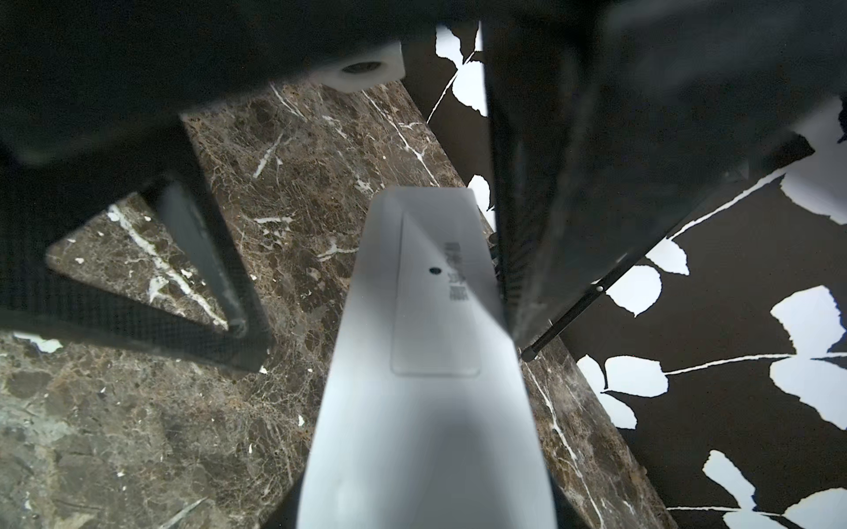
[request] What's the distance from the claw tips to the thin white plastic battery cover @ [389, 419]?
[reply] Around 4.1 centimetres, I'd say.
